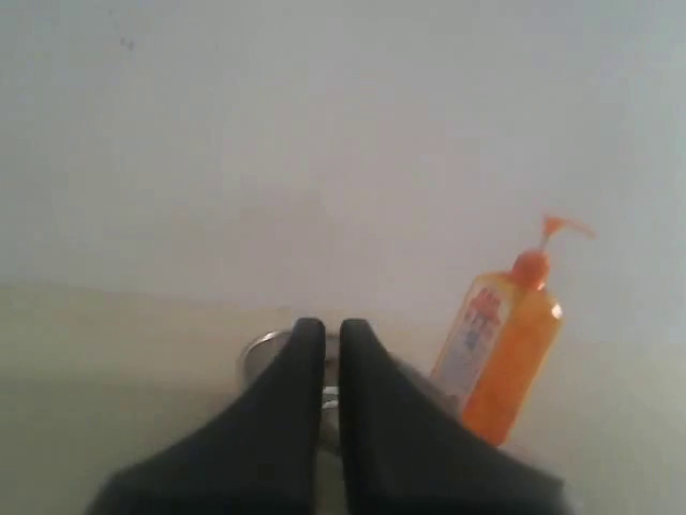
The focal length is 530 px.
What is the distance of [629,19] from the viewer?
2.162 feet

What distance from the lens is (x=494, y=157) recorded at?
689 millimetres

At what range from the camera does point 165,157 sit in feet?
2.037

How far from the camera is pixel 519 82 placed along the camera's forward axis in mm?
657

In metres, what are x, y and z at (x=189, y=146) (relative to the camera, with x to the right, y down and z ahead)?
(-0.180, -0.103, 0.624)

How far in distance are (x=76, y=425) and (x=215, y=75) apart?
386 mm

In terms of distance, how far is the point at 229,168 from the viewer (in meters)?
0.645

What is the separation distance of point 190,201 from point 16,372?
0.262 meters

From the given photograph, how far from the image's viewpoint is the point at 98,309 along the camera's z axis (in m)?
0.598

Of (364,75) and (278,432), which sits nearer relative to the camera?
(278,432)

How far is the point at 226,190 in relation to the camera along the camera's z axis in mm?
652

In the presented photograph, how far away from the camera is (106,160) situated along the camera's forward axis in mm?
602

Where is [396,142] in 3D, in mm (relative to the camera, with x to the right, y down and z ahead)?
(69, -115, 664)

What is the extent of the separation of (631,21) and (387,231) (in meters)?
0.397

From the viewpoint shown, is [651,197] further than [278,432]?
Yes

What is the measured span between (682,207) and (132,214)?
2.448ft

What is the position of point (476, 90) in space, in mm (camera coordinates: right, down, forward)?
(167, -176, 654)

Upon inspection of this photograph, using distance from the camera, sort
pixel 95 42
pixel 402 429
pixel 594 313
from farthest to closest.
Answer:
pixel 594 313 → pixel 95 42 → pixel 402 429

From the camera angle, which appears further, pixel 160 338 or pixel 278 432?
pixel 160 338

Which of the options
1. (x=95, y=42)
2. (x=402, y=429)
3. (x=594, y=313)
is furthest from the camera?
(x=594, y=313)

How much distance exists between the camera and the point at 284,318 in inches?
27.92

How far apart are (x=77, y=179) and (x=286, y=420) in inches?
23.67

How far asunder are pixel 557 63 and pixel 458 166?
0.171 meters
